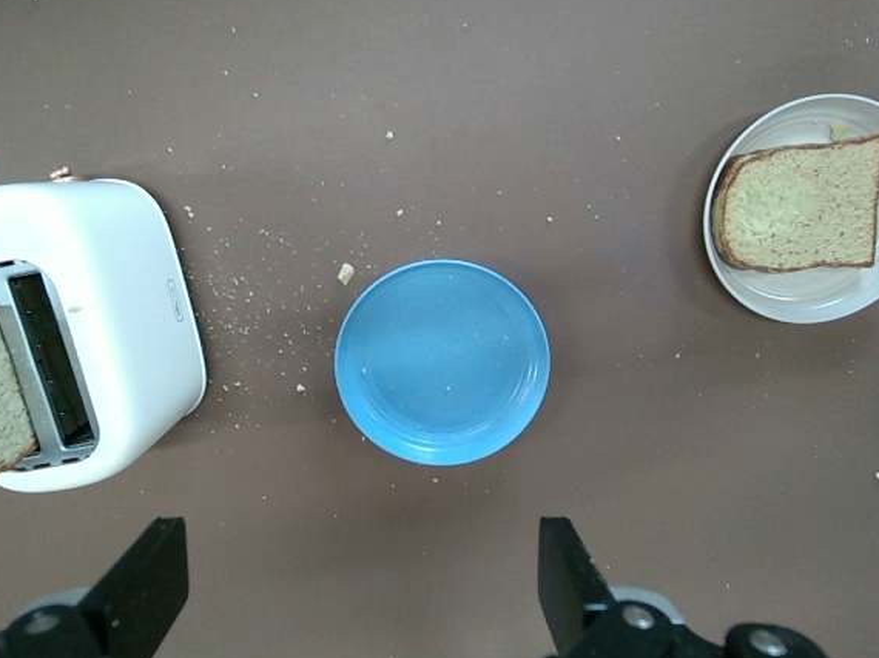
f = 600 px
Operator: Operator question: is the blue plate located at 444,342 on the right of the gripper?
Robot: Yes.
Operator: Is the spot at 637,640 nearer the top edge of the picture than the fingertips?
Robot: No.
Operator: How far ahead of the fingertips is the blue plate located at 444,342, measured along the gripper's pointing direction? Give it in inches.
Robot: About 15.7 inches, forward only.
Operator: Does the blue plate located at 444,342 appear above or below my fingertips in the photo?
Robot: In the photo, the blue plate located at 444,342 is above the fingertips.
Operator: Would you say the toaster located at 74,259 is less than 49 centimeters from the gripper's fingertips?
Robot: Yes.
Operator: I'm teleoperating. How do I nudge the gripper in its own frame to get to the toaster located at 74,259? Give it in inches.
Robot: Move the gripper 8.4 inches left, 2.8 inches up and 9.6 inches forward.
